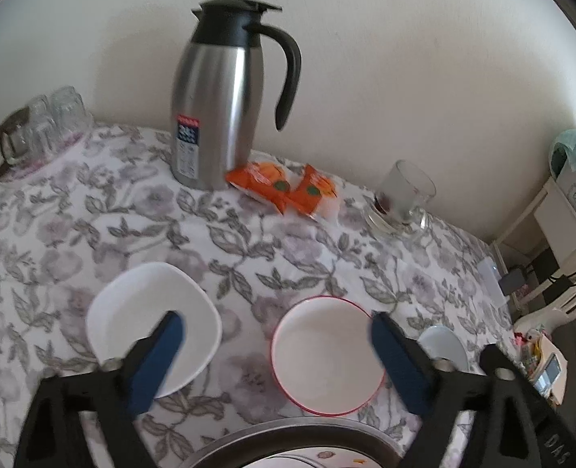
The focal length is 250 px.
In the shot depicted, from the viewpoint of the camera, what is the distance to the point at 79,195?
11.13 inches

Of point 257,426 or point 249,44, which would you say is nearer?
point 257,426

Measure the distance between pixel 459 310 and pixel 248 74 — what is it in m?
0.490

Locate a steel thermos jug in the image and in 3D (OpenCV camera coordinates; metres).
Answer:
(215, 105), at (-0.086, -0.158, 0.265)

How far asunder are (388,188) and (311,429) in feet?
1.080

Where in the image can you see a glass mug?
(401, 194)

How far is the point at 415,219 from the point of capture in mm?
338

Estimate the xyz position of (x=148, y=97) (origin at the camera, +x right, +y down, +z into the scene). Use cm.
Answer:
(-27.7, -28.5, 39.1)

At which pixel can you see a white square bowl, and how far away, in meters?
(143, 311), 0.222 meters

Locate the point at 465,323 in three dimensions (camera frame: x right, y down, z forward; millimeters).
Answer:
(316, 151, 334)

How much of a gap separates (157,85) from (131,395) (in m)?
0.514

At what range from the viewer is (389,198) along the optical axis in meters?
0.357

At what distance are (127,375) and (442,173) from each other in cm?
58.5

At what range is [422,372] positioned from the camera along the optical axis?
65 mm

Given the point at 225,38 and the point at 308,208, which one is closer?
the point at 225,38

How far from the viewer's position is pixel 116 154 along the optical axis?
1.167ft

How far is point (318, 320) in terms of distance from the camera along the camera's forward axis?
259 millimetres

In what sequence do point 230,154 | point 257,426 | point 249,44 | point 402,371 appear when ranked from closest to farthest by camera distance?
point 402,371 → point 257,426 → point 249,44 → point 230,154

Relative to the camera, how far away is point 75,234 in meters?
0.244

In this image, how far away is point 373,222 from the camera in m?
0.393
